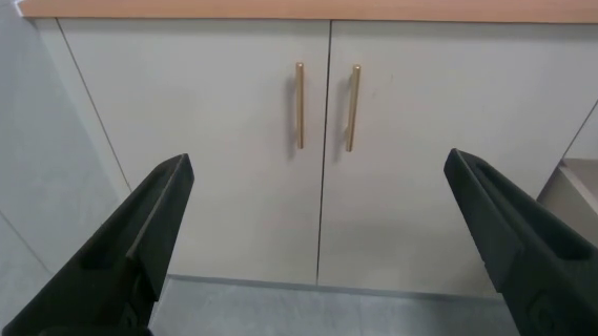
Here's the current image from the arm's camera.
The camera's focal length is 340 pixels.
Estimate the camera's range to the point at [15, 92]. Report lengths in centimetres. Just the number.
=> 48.0
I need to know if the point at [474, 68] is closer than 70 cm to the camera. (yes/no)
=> yes
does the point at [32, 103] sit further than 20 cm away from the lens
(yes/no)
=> yes
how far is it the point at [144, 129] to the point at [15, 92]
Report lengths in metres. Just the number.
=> 0.187
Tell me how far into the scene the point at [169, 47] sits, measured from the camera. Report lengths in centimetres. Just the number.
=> 50.8
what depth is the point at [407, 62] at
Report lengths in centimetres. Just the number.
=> 49.9
